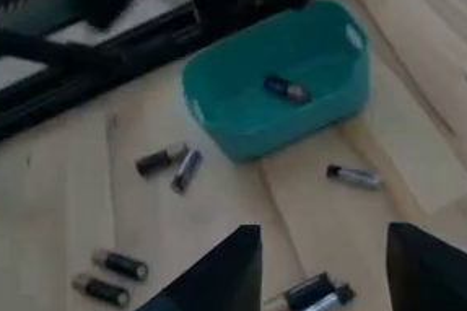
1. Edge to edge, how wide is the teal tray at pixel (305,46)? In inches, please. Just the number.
6.3
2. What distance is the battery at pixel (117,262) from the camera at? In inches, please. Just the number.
16.1
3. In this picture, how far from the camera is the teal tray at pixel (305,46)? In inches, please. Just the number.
19.3
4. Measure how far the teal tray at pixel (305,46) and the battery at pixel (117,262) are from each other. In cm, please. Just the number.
25.1
